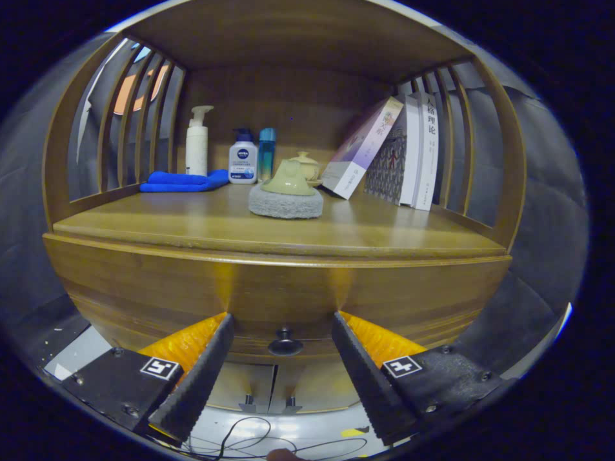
<question>Which is closer: the pale green handle near (288, 187), the countertop near (224, 224)? Reply in plain English.</question>
<answer>Of the countertop near (224, 224) and the pale green handle near (288, 187), the one nearer the lens is the countertop.</answer>
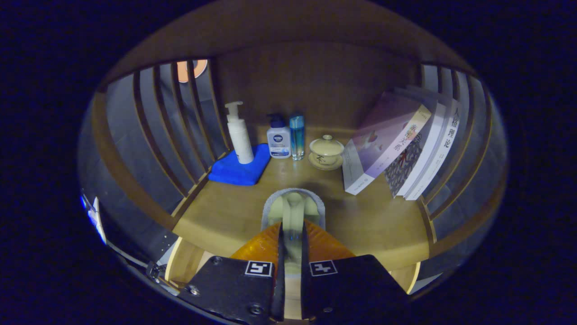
<question>Which is closer: the wooden countertop near (216, 216), the slim blue bottle near (296, 135)? Reply in plain English.</question>
<answer>Of the slim blue bottle near (296, 135) and the wooden countertop near (216, 216), the one nearer the lens is the wooden countertop.</answer>
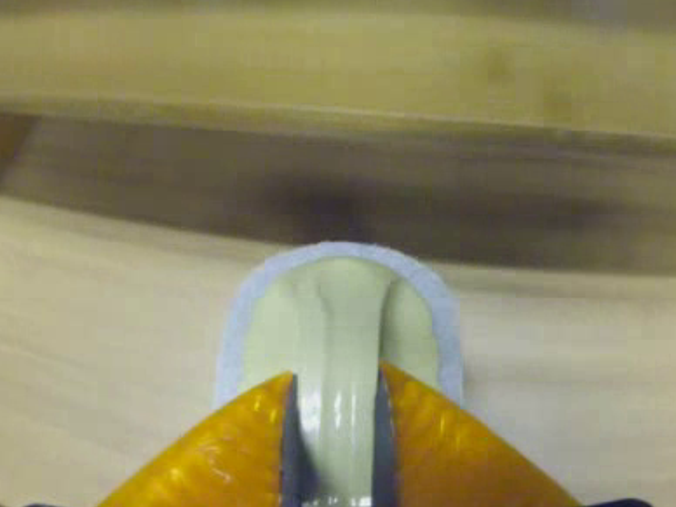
<question>Which is closer: the surface at (659, 269), the countertop near (425, 23)? Reply in plain English.</question>
<answer>Of the countertop near (425, 23) and the surface at (659, 269), the one nearer the lens is the countertop near (425, 23).</answer>
